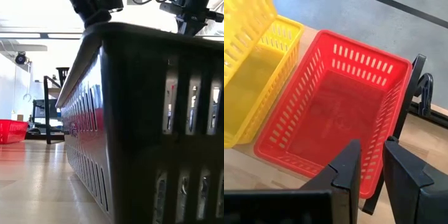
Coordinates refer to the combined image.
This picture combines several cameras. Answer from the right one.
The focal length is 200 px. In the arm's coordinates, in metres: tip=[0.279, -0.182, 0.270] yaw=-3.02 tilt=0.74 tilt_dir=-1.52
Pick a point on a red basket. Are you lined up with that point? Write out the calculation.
Red basket: at (338, 106)
Going straight down, the gripper lands at: (349, 178)
Offset right in the picture ≈ -0.021 m
Offset up in the picture ≈ 0.080 m
Picture right, in the arm's axes = (cos(yaw), sin(yaw)) = (cos(-3.02), sin(-3.02)) = (-0.993, -0.121)
Picture up, in the arm's axes = (-sin(yaw), cos(yaw)) = (0.121, -0.993)
Move = offset right × picture right + offset up × picture up = -0.021 × (-0.993, -0.121) + 0.080 × (0.121, -0.993) = (0.031, -0.077) m
Target = tip + move = (0.279, -0.182) + (0.031, -0.077) = (0.310, -0.259) m
Distance to move = √(0.031² + (-0.077)²) = 0.083 m
Lined up (within 0.02 m)? 0.083 ≥ 0.02, so no
